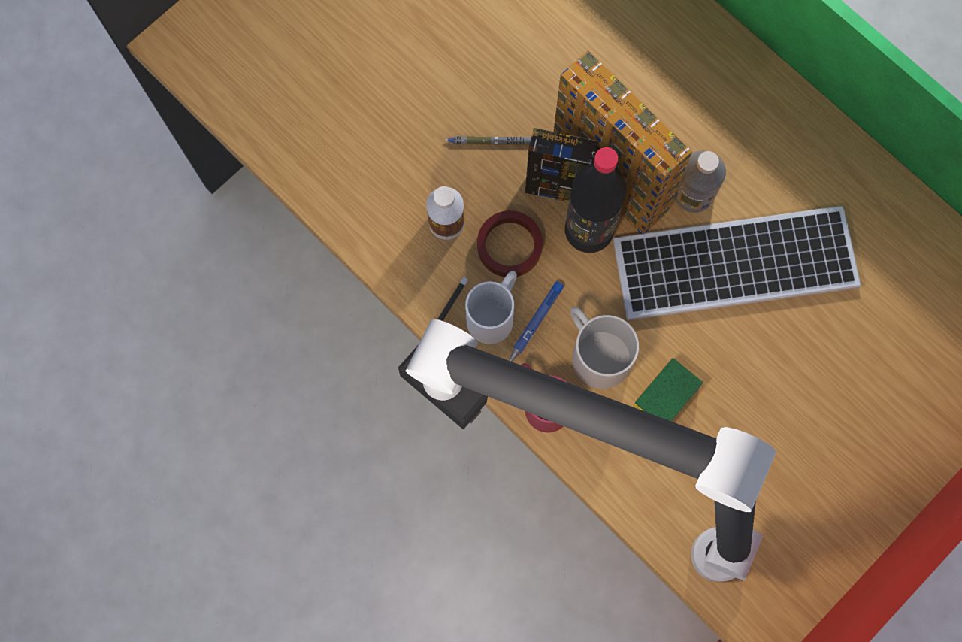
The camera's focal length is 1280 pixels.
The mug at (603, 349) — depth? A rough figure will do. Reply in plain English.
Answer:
Somewhere near 1.9 meters.
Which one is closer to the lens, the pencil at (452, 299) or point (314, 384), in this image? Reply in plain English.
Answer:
Going with the pencil at (452, 299).
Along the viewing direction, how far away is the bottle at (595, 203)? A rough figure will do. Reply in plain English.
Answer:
1.8 meters or so.
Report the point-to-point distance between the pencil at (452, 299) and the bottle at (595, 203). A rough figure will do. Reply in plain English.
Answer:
About 0.3 meters, straight-line.
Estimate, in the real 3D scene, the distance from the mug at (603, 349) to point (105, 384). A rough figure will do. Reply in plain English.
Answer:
I get 1.2 meters.
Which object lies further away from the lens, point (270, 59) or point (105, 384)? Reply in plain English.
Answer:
Farther: point (105, 384)
